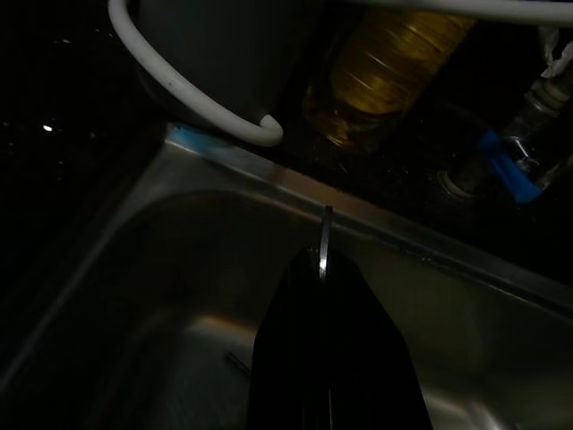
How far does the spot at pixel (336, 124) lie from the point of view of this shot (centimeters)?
30.8 centimeters.

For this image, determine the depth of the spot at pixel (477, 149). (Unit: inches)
Around 11.6 inches.

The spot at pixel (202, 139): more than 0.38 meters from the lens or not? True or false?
false

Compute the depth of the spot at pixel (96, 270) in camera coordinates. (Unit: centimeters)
20.6 centimeters, roughly.

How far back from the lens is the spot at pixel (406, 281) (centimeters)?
32.1 centimeters.

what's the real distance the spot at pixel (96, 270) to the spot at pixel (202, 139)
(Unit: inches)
They're about 4.4 inches apart.

